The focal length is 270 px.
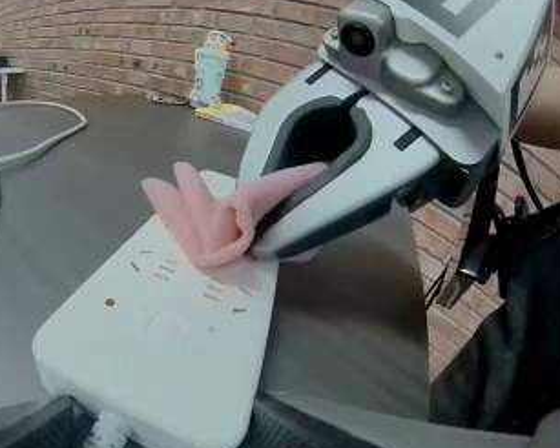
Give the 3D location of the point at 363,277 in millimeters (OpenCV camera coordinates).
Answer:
(77, 46, 261)

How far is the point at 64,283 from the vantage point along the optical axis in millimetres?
120

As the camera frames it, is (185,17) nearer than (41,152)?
No

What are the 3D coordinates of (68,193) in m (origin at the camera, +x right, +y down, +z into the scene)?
(-0.179, -0.033, 0.193)

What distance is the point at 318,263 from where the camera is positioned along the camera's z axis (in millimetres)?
250

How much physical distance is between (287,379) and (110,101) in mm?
744

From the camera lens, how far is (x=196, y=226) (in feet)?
0.49

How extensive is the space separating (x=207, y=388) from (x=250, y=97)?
2.921ft

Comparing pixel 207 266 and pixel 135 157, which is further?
pixel 135 157

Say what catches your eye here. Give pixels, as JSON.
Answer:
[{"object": "cloth", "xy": [208, 221]}]

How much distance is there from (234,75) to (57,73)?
104.7 cm

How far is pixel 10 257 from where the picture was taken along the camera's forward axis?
0.11 meters

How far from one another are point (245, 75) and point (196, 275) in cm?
85.7

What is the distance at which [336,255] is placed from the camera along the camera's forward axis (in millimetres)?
275

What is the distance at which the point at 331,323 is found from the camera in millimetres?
189

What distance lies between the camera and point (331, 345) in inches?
6.77

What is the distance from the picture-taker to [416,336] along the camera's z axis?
0.722ft

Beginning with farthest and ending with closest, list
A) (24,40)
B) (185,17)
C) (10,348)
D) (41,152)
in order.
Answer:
(24,40) > (185,17) > (41,152) > (10,348)
